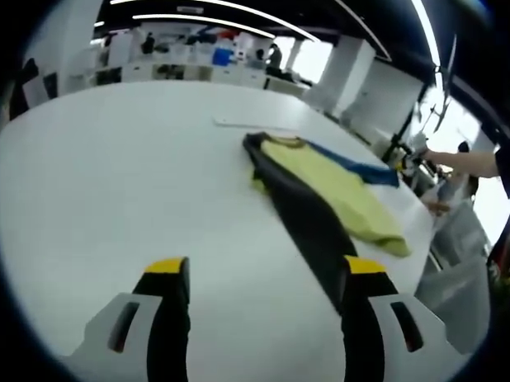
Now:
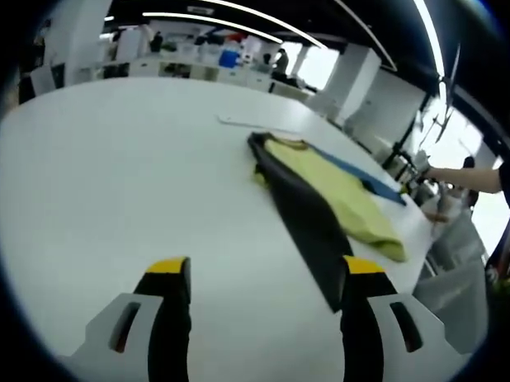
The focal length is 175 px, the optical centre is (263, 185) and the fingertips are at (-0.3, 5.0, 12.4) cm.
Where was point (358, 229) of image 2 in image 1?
[360, 229]
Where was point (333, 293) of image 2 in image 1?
[334, 294]
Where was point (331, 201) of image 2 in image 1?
[331, 201]
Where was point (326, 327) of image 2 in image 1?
[327, 327]
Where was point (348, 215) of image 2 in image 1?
[350, 215]
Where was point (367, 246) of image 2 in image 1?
[370, 244]
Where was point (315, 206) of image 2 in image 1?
[315, 208]
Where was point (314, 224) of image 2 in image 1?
[315, 226]
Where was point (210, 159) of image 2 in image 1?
[206, 165]
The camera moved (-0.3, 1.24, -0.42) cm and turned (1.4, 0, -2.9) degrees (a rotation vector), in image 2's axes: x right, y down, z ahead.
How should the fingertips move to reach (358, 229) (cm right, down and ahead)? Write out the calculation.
Match in image 1: (360, 229)
Lens distortion: too large to triangulate
Depth by eye: about 27.2 cm
Right of the camera: about 17.0 cm
Down from the camera: about 7.8 cm
From the fingertips = (right, down, depth) - fingertips = (17.0, 7.8, 27.2) - (-0.3, 5.0, 12.4) = (17.3, 2.8, 14.8) cm
Would the fingertips close on that exact spot? no
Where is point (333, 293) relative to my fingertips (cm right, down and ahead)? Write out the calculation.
Match in image 1: (334, 294)
Lens distortion: too large to triangulate
Depth by eye: about 17.9 cm
Right of the camera: about 9.0 cm
Down from the camera: about 13.8 cm
From the fingertips = (right, down, depth) - fingertips = (9.0, 13.8, 17.9) - (-0.3, 5.0, 12.4) = (9.3, 8.8, 5.5) cm
Would the fingertips close on that exact spot? no
